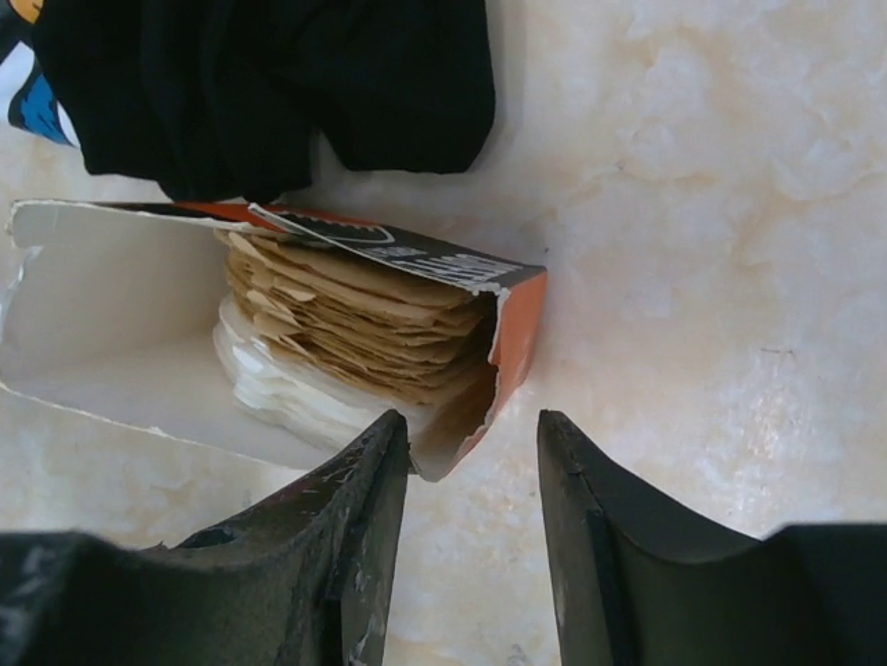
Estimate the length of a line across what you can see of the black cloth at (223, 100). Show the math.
True size ≈ 15.9 cm
Endpoints: (60, 100), (494, 100)
Size in pixels = 494 - 60 = 434 px
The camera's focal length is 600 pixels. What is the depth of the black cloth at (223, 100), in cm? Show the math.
Depth = focal length * true size / size in pixels = 600 * 15.9 / 434 = 22.0 cm
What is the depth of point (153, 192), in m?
0.30
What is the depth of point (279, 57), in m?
0.23
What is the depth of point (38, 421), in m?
0.33
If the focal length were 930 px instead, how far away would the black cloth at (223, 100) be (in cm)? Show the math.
Depth = focal length * true size / size in pixels = 930 * 15.9 / 434 = 34.1 cm
